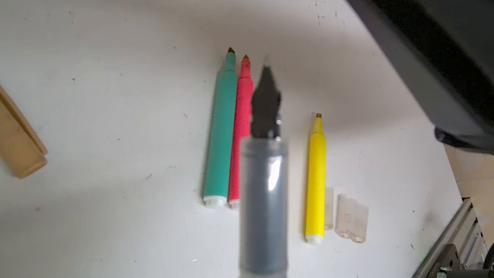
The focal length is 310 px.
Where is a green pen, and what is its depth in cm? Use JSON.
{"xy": [216, 186], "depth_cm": 19.7}
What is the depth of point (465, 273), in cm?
38.7
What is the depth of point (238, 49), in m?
0.261
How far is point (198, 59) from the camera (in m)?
0.227
